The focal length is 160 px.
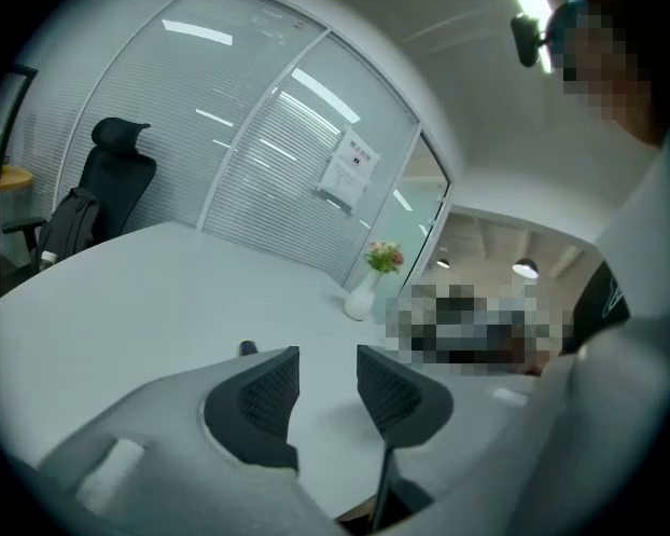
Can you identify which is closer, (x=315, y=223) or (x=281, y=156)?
(x=281, y=156)

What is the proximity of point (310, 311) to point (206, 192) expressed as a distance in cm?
82.6

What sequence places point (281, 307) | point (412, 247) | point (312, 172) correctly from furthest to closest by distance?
point (412, 247) → point (312, 172) → point (281, 307)

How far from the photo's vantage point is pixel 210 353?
0.208 m

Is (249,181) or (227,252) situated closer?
(227,252)

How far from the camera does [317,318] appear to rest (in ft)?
1.631

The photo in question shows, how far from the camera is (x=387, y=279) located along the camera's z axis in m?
1.743

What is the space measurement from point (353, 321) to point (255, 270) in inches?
17.54

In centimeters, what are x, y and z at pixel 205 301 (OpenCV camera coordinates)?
(-29.7, 7.7, 31.0)

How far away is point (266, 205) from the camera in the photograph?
87.5 cm

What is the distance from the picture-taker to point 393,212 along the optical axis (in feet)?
4.689

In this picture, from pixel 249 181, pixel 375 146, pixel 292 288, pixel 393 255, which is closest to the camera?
pixel 393 255

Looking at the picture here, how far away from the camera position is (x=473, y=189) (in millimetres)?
1652

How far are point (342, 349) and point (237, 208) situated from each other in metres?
0.883

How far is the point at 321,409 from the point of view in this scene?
21.2 centimetres

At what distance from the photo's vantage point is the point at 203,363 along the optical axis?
0.182m

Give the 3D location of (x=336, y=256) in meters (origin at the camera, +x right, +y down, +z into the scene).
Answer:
(0.012, -0.092, 1.246)

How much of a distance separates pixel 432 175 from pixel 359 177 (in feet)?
3.791

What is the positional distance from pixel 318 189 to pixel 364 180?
1.263ft

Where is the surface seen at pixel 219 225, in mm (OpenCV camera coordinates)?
(-644, -235, 776)

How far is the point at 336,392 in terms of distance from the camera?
0.259m

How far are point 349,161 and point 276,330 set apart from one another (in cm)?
113.2

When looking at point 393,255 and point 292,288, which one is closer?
point 393,255
